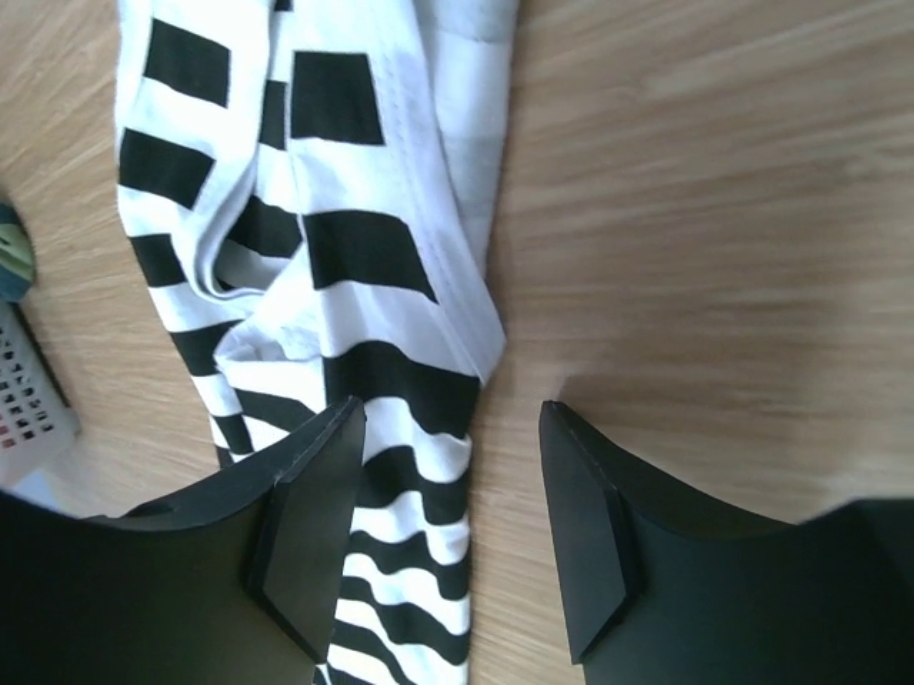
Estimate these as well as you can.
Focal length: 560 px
Question: Is the gripper pointing at the striped cloth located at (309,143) tightly enough, meaning within 50 mm? Format: JSON
Answer: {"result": false}

Question: Sideways move to line up with the white slotted basket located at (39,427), please. Give it in mm. Format: JSON Count right as positive.
Answer: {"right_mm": -319}

Question: How much more forward travel do the fingers need to be level with the white slotted basket in mm? Format: JSON
Answer: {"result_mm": 138}

